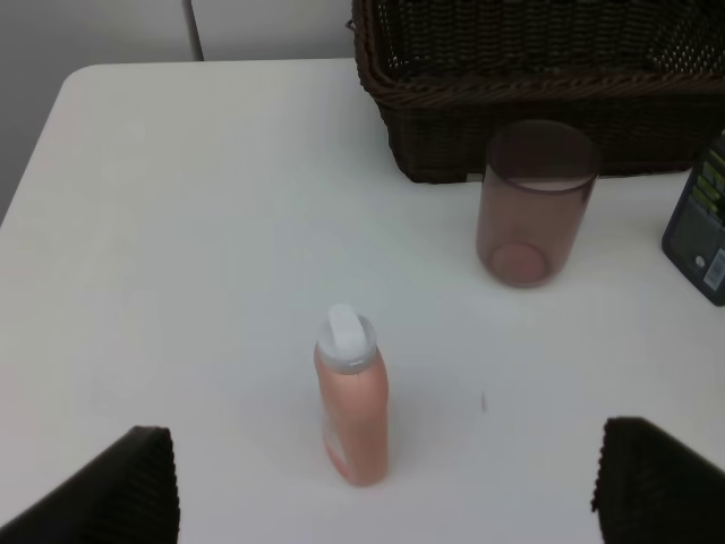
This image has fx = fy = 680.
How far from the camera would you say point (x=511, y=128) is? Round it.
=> Approximately 43 cm.
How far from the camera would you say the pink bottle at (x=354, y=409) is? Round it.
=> Approximately 32 cm.
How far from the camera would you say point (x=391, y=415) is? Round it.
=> Approximately 41 cm.
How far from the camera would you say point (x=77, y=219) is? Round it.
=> Approximately 52 cm.
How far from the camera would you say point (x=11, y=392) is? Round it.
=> Approximately 42 cm.
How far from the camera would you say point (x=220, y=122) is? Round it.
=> Approximately 59 cm.
